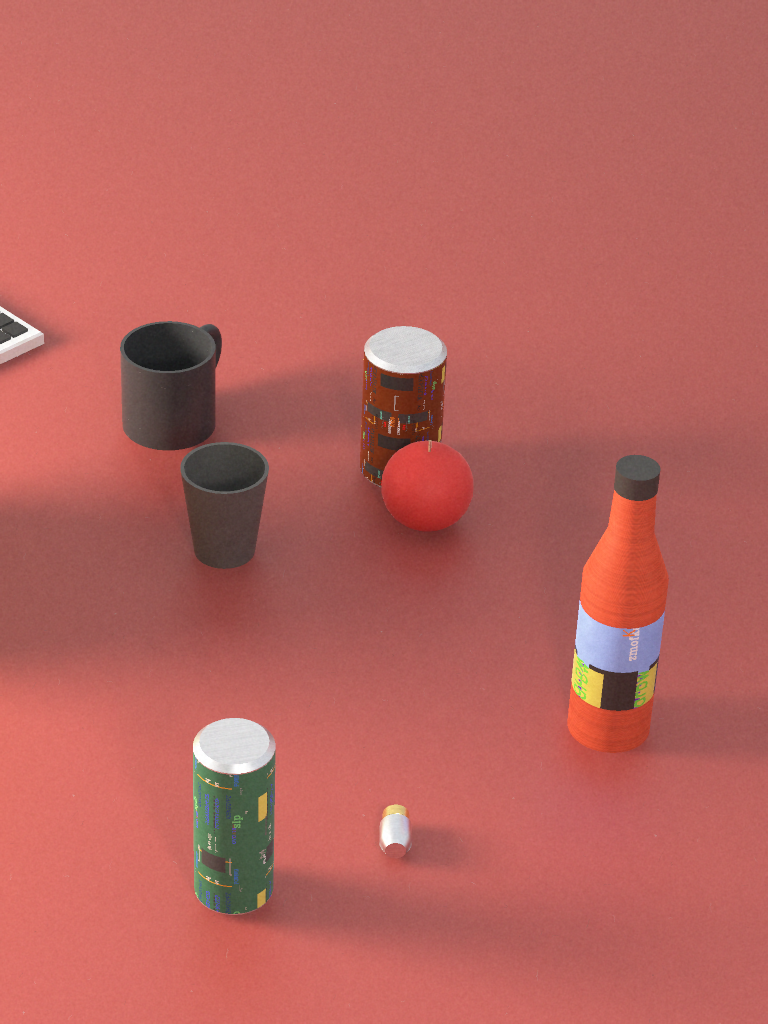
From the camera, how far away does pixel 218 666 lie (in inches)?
76.84

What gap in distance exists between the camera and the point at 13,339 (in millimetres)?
2271

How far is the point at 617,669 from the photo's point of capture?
1844 millimetres

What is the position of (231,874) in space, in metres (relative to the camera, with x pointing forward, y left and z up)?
(1.719, 0.100, -0.237)

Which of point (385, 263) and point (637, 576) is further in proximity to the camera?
point (385, 263)

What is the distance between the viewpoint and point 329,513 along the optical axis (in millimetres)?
2109

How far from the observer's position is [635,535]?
1791 mm

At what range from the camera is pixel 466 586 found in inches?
80.30

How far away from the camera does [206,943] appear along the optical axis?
5.661 ft

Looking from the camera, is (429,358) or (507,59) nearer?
(429,358)

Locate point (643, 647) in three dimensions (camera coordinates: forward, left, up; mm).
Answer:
(1836, -181, -95)

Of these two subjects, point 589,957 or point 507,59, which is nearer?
point 589,957

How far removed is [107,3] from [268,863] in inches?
53.80

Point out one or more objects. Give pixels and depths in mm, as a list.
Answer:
- mug (169, 384): 2132 mm
- cup (224, 501): 1996 mm

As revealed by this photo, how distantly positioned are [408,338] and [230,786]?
539mm

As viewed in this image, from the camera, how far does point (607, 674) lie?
1.848 meters

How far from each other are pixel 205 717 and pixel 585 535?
0.372 metres

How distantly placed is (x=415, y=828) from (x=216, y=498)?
324 millimetres
